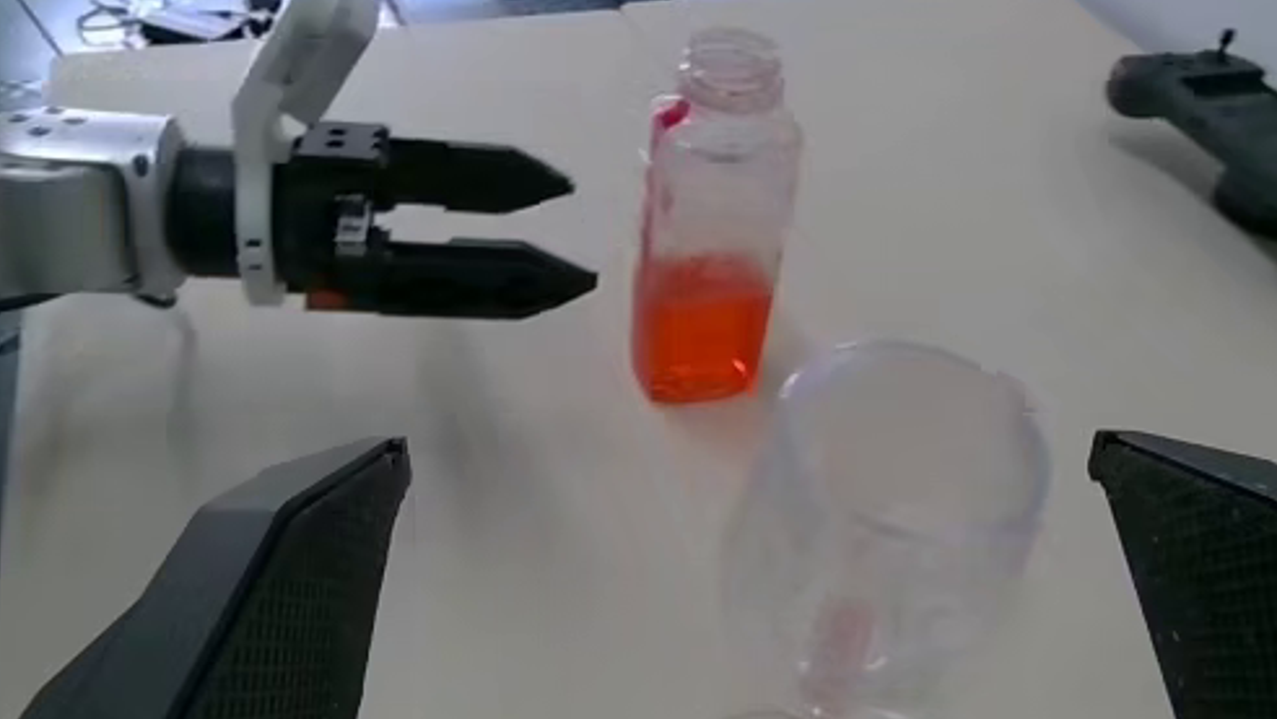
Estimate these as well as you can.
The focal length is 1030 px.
> How long is the bottle at x=725, y=162 physically in centimetres?
15.8 cm.
> What's the grasp width for the bottle at x=725, y=162 in centimetres?
5.6 cm.
> How far does the bottle at x=725, y=162 lie from the point of view of this shot in centimetres?
37.6 cm.
